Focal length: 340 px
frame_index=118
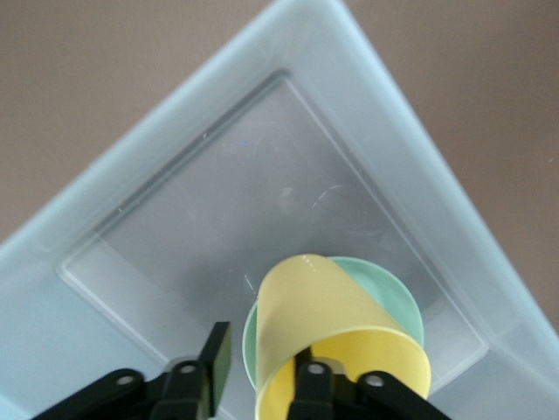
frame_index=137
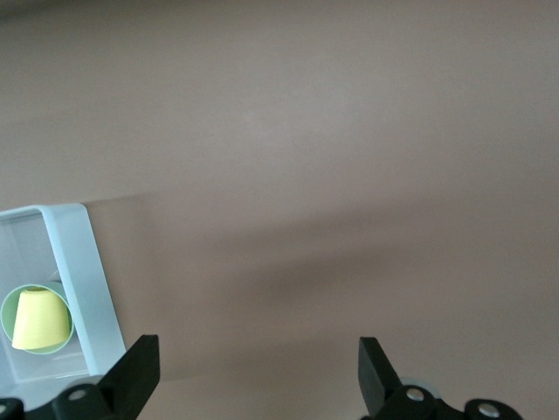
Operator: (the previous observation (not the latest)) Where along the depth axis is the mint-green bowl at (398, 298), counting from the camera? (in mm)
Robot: 252
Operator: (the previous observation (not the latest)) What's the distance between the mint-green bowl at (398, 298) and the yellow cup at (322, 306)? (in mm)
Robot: 117
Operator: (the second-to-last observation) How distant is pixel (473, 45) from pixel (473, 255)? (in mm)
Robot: 157
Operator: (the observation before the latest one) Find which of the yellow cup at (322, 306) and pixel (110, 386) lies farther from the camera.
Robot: yellow cup at (322, 306)
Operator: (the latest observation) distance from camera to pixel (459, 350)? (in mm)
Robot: 569
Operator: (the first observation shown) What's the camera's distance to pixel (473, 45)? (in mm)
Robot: 231
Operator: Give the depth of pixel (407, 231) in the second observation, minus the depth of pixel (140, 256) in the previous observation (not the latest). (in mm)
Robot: 287
